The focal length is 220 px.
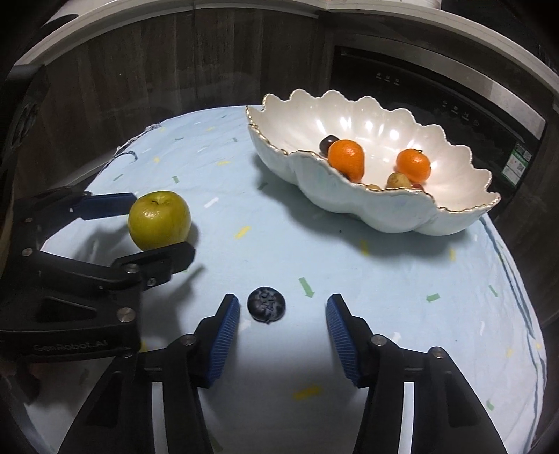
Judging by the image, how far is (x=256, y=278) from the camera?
0.460 ft

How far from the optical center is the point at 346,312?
3.86 inches

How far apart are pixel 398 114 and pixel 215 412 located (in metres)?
0.41

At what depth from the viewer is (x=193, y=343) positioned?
73 mm

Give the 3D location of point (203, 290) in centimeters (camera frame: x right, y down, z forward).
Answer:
(-5.1, 3.2, 13.1)

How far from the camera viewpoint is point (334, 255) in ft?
0.51

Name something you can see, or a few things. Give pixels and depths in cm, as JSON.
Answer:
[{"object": "blueberry", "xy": [266, 303], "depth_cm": 11.7}]

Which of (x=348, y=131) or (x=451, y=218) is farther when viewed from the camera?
(x=348, y=131)

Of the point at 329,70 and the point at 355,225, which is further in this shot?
the point at 329,70

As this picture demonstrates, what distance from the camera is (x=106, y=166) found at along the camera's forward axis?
222 mm

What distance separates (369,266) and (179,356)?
135mm

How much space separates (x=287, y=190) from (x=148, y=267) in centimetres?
14.7

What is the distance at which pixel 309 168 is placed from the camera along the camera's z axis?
123mm

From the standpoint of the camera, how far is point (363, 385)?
0.06 metres

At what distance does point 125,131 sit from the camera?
35.9cm

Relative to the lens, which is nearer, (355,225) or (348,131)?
(355,225)

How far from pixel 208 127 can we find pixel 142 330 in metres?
0.31

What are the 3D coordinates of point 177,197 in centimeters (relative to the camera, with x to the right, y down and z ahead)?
(-7.3, -3.0, 13.6)
